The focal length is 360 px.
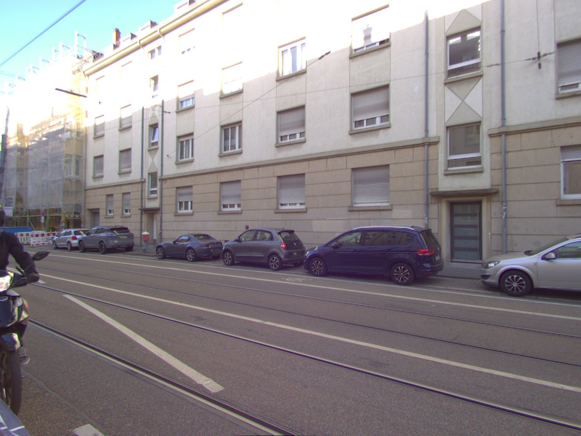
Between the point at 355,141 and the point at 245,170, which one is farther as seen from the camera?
the point at 245,170

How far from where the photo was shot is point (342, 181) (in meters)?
16.1

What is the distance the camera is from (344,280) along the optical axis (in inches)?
443

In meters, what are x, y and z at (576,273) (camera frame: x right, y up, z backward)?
(6.29, -1.17, -8.26)

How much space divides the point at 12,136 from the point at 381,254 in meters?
41.9

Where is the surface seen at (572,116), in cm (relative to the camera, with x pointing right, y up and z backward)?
(857, 300, -1142)

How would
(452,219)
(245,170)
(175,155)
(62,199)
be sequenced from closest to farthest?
(452,219)
(245,170)
(175,155)
(62,199)

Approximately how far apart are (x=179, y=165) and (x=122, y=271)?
1181cm

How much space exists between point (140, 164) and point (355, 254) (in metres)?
19.8

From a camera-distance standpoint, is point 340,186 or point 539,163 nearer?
point 539,163

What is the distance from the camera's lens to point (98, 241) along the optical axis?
69.4ft

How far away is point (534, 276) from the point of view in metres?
8.83

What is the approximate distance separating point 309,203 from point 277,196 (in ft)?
6.64

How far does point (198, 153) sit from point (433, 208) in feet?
46.0

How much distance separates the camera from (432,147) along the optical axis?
45.4ft

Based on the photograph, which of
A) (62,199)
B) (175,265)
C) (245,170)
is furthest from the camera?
(62,199)

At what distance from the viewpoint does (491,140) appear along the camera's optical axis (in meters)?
12.8

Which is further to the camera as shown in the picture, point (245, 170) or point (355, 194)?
point (245, 170)

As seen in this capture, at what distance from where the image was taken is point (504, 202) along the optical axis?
40.9 ft

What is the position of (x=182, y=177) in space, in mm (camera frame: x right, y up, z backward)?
(-6855, 2472, -22580)

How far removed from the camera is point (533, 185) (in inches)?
473

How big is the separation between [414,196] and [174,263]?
10524 mm

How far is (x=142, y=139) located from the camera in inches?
1001
